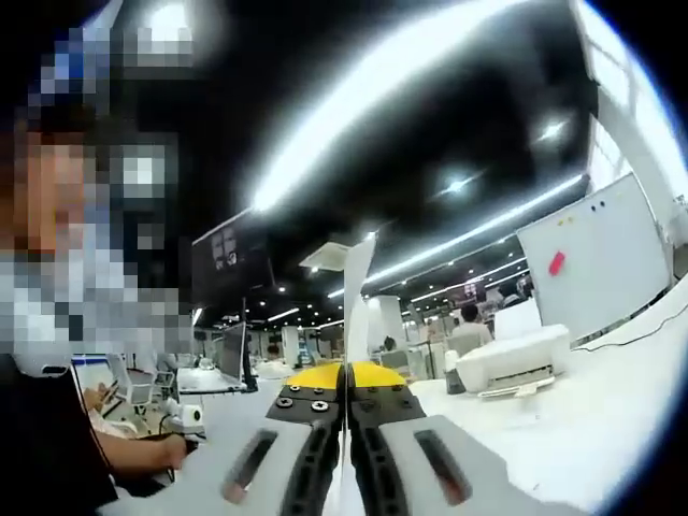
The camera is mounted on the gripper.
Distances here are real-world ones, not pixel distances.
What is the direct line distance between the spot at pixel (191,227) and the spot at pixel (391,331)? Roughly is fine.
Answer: approx. 4.9 metres
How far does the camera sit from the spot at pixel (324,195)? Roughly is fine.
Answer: approx. 2.8 metres
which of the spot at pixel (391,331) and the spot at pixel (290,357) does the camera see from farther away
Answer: the spot at pixel (391,331)
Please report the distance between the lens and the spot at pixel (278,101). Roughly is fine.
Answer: approx. 1.6 metres
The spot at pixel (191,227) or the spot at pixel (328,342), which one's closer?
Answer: the spot at pixel (191,227)
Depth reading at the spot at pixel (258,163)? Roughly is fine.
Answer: approx. 2.1 metres
